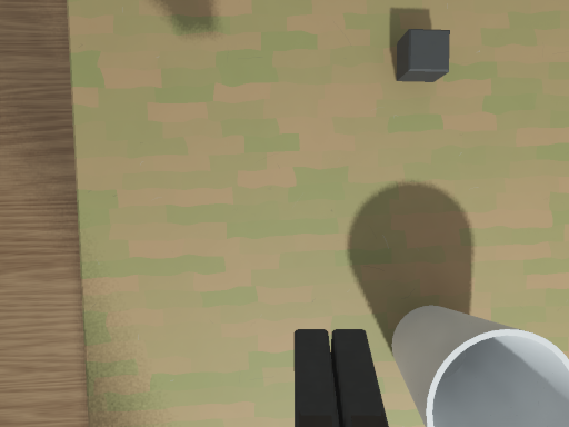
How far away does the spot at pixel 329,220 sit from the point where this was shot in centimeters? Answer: The spot at pixel 329,220 lies at roughly 29.2 cm from the camera.
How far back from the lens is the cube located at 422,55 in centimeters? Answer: The camera depth at the cube located at 422,55 is 26.5 cm.
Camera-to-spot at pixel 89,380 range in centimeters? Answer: The image puts the spot at pixel 89,380 at a depth of 28.7 cm.
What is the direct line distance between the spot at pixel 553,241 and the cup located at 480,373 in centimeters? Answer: The real-world distance between the spot at pixel 553,241 and the cup located at 480,373 is approximately 10.6 cm.
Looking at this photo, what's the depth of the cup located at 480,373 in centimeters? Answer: The camera depth at the cup located at 480,373 is 27.7 cm.
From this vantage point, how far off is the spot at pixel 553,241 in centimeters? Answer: The image puts the spot at pixel 553,241 at a depth of 30.1 cm.
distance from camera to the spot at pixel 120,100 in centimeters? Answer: In this image, the depth of the spot at pixel 120,100 is roughly 28.1 cm.
